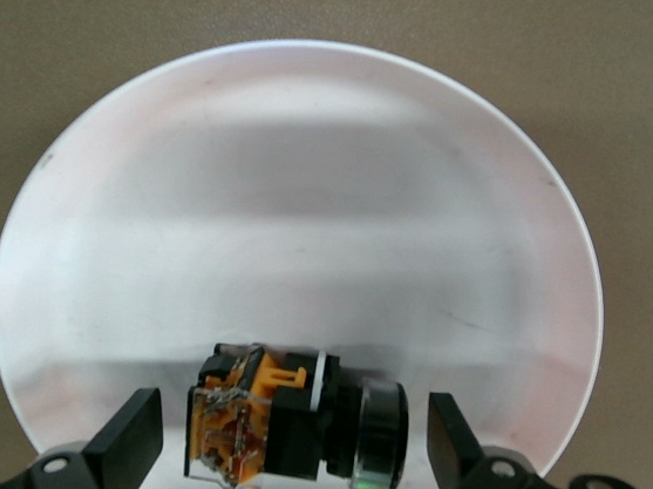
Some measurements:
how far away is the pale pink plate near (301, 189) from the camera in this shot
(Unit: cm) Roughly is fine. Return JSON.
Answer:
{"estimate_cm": 14}
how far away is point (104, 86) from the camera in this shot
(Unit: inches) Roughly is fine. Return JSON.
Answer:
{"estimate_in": 5}
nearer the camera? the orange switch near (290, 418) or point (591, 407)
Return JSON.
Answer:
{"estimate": "orange switch near (290, 418)"}
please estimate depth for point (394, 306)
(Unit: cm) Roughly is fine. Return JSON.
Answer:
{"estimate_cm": 15}
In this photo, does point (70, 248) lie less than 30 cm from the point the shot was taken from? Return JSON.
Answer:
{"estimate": true}
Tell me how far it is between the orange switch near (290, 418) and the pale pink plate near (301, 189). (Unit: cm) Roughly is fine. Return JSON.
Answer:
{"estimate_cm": 7}
